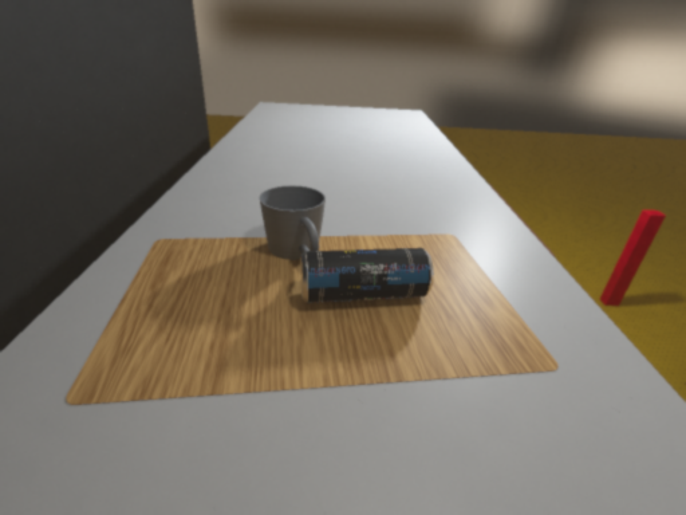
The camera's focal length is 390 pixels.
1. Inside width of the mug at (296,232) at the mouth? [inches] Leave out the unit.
3.0
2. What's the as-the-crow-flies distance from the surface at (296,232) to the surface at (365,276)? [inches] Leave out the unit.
4.5
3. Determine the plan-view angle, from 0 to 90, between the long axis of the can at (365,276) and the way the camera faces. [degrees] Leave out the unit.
80
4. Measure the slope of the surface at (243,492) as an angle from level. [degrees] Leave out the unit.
0
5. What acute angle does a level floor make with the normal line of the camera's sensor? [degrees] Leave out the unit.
31
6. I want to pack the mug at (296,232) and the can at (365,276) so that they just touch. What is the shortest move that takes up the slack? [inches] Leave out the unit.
0.4
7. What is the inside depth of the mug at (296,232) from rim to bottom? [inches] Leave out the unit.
2.6
